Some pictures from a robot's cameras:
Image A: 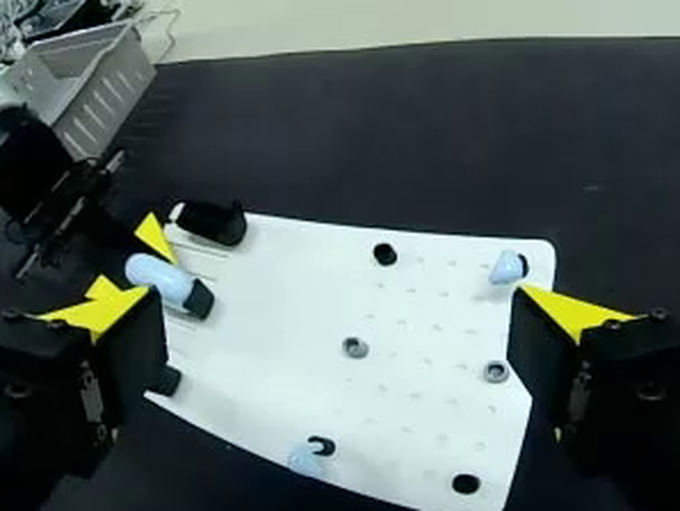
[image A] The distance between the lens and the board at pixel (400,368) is 26.4 centimeters.
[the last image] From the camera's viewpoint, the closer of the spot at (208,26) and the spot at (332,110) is the spot at (332,110).
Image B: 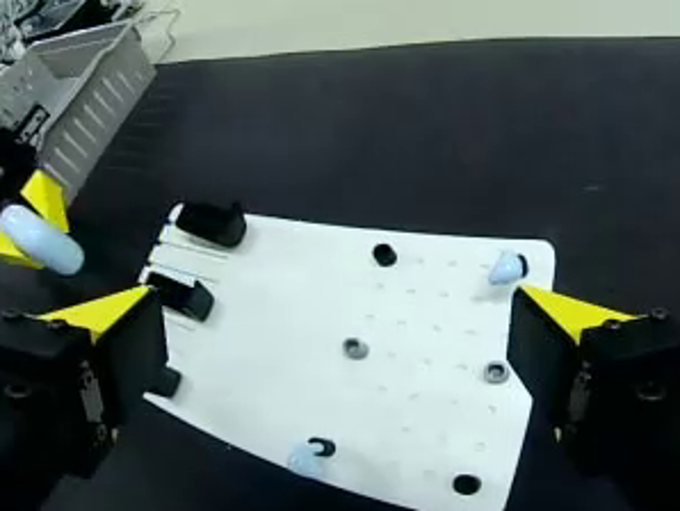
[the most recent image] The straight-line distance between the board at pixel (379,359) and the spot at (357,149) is 16.2 centimeters.
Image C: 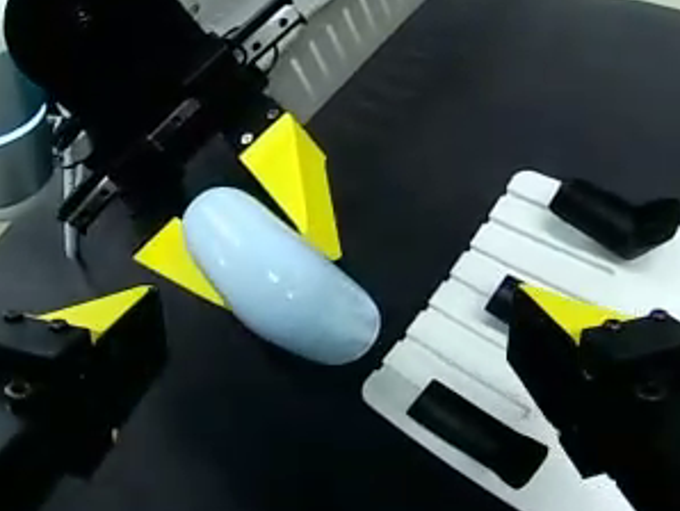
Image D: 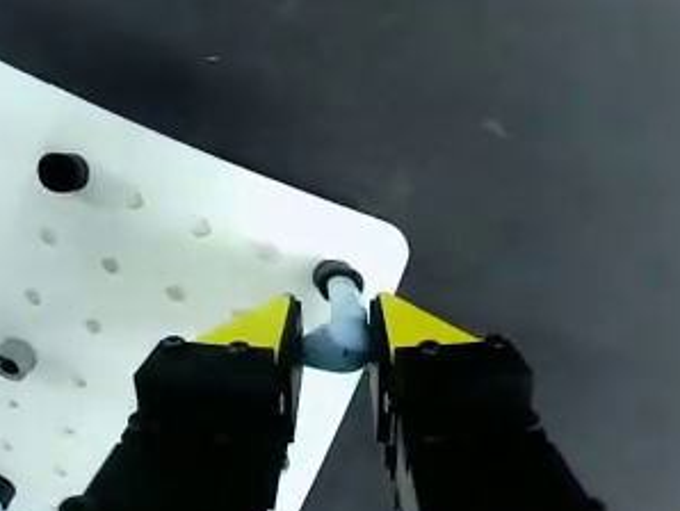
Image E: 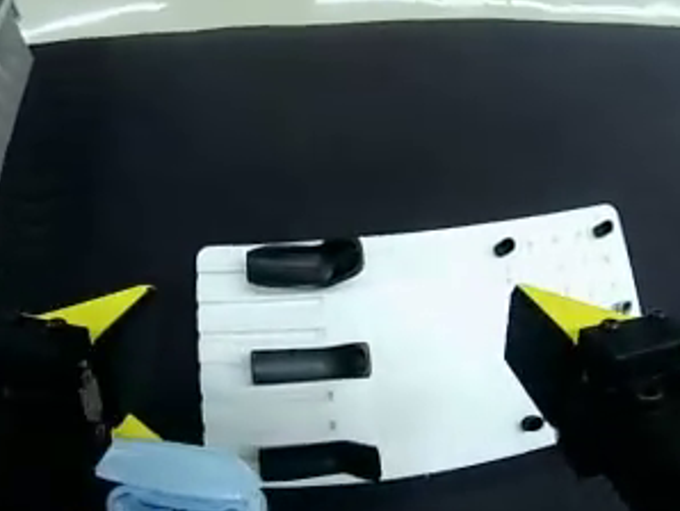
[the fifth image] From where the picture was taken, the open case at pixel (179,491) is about 11.8 centimeters away.
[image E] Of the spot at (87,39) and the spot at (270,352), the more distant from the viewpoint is the spot at (87,39).
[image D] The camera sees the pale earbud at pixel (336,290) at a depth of 11.6 centimeters.
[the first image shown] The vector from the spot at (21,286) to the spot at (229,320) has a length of 29.0 centimeters.
